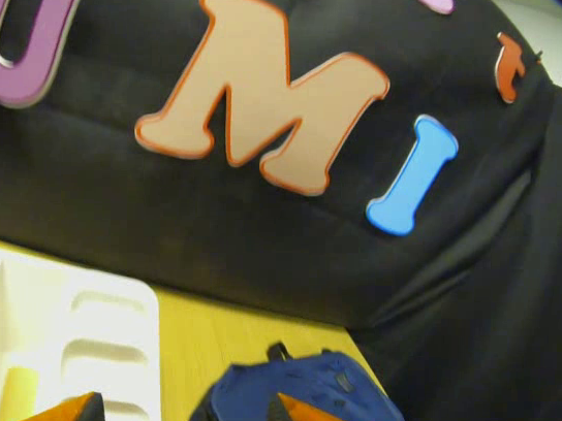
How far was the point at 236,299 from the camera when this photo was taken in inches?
26.76

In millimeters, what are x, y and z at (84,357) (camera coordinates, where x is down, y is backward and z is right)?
(161, -249, -188)

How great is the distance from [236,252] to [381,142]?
1.173ft

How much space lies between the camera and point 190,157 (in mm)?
484

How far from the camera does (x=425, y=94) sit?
56.9cm

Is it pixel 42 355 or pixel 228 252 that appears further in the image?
pixel 228 252

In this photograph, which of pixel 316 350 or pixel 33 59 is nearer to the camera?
pixel 33 59

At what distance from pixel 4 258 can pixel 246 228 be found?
0.40 m

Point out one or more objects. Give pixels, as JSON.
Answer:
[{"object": "schoolbag", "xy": [251, 409]}]

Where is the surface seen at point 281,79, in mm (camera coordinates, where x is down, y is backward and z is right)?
(-221, -462, 12)

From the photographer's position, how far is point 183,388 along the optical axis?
1.404ft

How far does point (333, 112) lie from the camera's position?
1.690 feet

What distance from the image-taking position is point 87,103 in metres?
0.39

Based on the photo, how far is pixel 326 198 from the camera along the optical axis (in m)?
0.60

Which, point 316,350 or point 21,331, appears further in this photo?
point 316,350

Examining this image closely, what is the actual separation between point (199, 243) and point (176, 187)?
0.439ft

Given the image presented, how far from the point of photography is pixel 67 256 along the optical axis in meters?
0.52

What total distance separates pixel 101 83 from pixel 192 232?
324 millimetres
